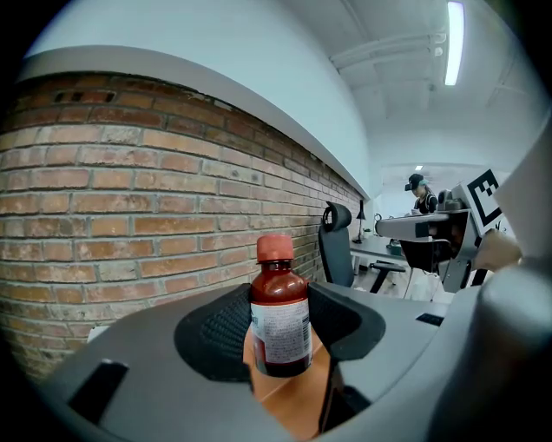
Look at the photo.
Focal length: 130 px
Prompt: For this image, determine the depth of pixel column 216, row 104. Report lengths in millimeters. Tell me briefly.
Response: Estimated at 330mm.

Prompt: How much distance separates the camera from the small brown bottle at column 279, row 322? Report lengths in millimeters. Tell me briefly.
Response: Roughly 74mm from the viewpoint.

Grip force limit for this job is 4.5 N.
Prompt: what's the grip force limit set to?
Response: 4.5 N

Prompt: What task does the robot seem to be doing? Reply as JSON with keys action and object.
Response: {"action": "grasping or moving", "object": "bottle"}

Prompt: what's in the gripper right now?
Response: a brown bottle with a red cap

Prompt: What's the depth to pixel column 358, row 183? Report lengths in millimeters. Tell me briefly.
Response: Somewhere near 1199mm.

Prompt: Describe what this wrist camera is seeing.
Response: A small brown bottle with a red cap and a white label sits between dark gripper fingers, above a grey surface. A brick wall with a white upper section runs along the left and behind it. An office chair, desks and a person wearing a cap are in the background on the right.

